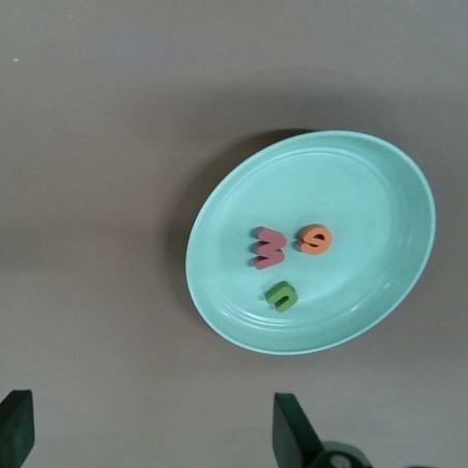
The estimated width of the blue plate is 19 cm.
The blue plate lies at roughly 31 cm from the camera.
